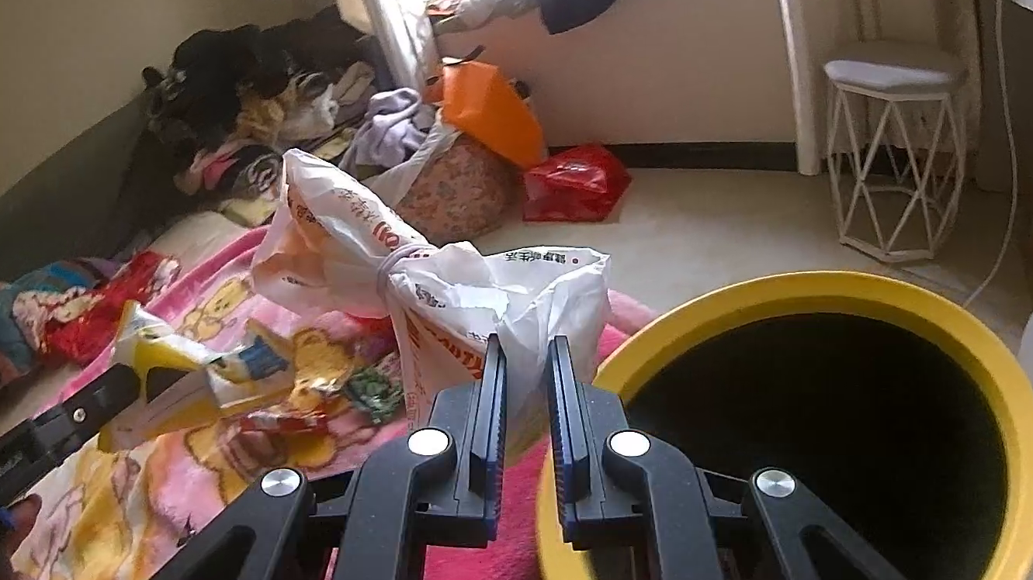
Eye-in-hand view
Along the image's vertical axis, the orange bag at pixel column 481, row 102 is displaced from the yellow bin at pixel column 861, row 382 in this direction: up.
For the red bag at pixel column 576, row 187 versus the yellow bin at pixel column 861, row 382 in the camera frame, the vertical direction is up.
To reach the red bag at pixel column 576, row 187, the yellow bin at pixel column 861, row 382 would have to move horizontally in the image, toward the left.
